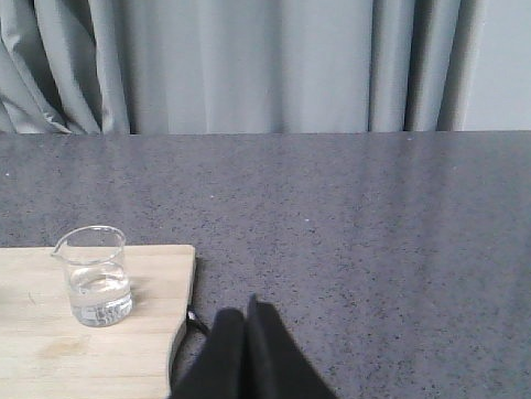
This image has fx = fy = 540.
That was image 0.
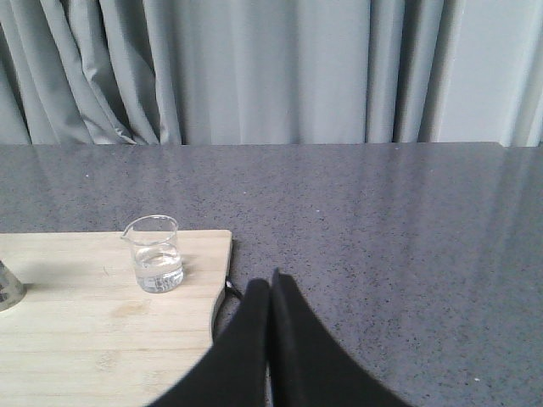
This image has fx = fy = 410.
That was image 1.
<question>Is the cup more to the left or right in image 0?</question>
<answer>Left</answer>
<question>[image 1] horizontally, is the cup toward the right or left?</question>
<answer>Left</answer>
